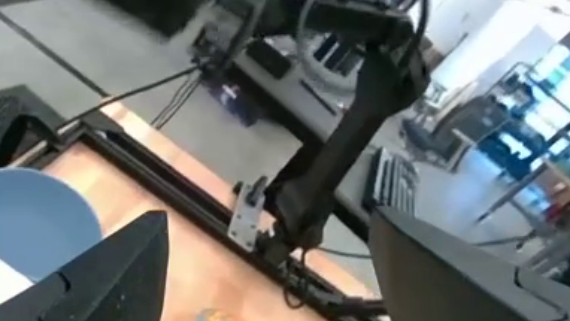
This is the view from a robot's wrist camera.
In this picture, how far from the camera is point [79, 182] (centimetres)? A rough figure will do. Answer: Approx. 66 cm.
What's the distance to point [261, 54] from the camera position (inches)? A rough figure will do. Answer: Approx. 45 in.
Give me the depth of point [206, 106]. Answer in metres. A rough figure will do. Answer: Approx. 3.23 m.
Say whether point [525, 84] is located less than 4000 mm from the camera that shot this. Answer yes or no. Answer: No.
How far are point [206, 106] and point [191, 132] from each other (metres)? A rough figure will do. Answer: Approx. 0.43 m.
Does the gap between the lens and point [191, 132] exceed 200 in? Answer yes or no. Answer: No.
